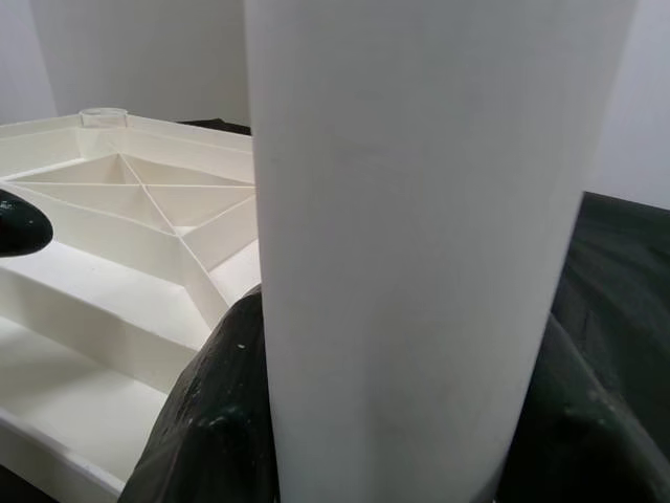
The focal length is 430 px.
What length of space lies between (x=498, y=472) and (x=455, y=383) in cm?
1.8

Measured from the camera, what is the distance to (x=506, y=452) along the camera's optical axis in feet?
0.193

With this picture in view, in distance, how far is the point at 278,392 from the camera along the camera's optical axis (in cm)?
5.9

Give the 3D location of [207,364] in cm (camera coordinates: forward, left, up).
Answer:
(6.2, 1.9, -1.8)

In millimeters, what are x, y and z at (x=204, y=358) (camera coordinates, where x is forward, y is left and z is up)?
(64, 20, -17)

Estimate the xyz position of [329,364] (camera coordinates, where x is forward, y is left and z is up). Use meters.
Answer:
(0.053, 0.001, -0.015)

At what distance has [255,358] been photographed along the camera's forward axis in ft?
0.201

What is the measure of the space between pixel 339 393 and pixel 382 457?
0.011m

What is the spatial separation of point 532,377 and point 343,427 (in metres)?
0.026

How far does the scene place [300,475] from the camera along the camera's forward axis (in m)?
0.061

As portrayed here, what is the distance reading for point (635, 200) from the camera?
40.3 centimetres

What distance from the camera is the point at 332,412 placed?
0.180ft

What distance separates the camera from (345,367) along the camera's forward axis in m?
0.053

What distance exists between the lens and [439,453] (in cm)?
5.5

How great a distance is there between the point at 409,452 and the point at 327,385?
0.014m

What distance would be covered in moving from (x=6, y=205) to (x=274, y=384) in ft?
0.382

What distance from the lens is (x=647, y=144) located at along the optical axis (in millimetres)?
385
